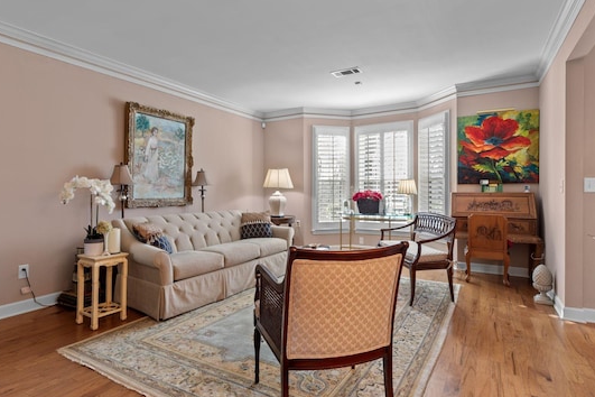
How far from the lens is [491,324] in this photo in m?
2.99

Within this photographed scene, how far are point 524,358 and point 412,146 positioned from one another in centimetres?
394

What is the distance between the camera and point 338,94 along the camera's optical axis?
17.5ft

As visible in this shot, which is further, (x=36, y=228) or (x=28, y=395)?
(x=36, y=228)

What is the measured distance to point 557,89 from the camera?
3344 mm

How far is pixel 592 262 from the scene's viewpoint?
2975 millimetres

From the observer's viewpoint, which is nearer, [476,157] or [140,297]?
[140,297]

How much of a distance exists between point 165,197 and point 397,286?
12.5 ft

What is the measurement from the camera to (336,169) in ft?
20.7

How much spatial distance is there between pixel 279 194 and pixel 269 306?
13.4 feet

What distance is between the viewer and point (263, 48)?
3602 millimetres

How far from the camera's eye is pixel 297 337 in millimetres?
1619

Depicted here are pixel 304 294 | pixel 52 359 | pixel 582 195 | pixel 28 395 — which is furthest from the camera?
pixel 582 195

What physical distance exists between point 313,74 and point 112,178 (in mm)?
2741

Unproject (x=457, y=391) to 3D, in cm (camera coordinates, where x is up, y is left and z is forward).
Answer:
(-115, -95, 201)

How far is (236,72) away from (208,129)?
1.35 metres

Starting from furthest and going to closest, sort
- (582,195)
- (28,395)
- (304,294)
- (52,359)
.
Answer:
(582,195) → (52,359) → (28,395) → (304,294)

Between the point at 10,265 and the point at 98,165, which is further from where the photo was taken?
the point at 98,165

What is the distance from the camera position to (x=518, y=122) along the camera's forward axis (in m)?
4.48

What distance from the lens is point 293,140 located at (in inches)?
249

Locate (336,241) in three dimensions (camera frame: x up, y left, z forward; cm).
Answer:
(-81, -74, 637)

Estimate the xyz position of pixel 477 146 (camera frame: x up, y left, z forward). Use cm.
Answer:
(73, -254, 473)

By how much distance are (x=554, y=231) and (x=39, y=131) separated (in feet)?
17.5
